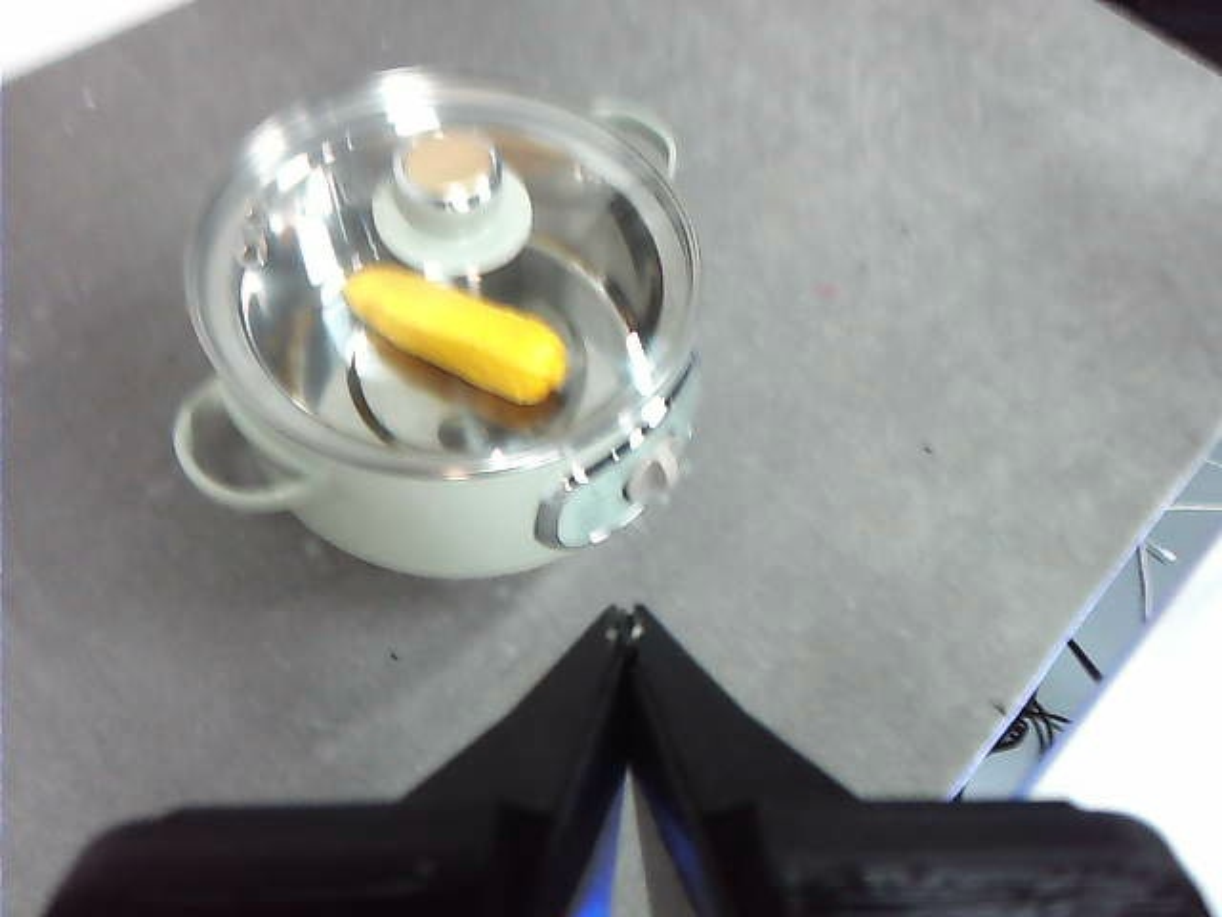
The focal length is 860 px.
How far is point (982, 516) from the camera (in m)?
0.53
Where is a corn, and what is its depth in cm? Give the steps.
Pixel: (506, 352)
Opposite edges: (346, 283), (563, 376)
Size in pixels = sqrt((563 - 346)^2 + (376 - 283)^2) = 236 px
True size: about 12.9 cm
Depth = focal length * true size / size in pixels = 860 * 12.9 / 236 = 47.0 cm
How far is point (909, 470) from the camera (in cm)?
54.3
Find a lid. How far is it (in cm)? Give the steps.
Pixel: (506, 195)
Opposite edges: (201, 224), (692, 337)
Size in pixels = sqrt((692 - 201)^2 + (337 - 224)^2) = 504 px
True size: about 23.9 cm
Depth = focal length * true size / size in pixels = 860 * 23.9 / 504 = 40.8 cm
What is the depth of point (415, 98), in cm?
46.4
